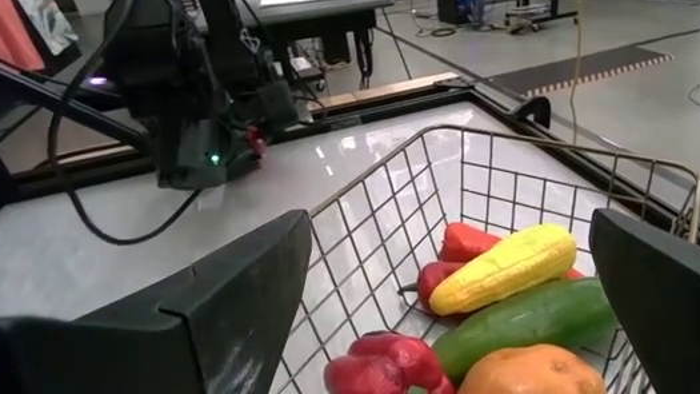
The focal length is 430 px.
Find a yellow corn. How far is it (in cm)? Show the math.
Pixel: (504, 267)
Edge pixels: (429, 296), (575, 240)
Size in pixels = √((575 − 429)² + (296 − 240)²) = 156 px
Physical size ≈ 11.9 cm
Depth = focal length × physical size ÷ size in pixels = 430 × 11.9 ÷ 156 = 32.8 cm
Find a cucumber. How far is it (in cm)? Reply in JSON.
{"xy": [539, 322], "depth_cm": 29.5}
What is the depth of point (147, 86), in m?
0.393
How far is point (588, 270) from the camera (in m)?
0.389
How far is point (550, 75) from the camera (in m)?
3.217
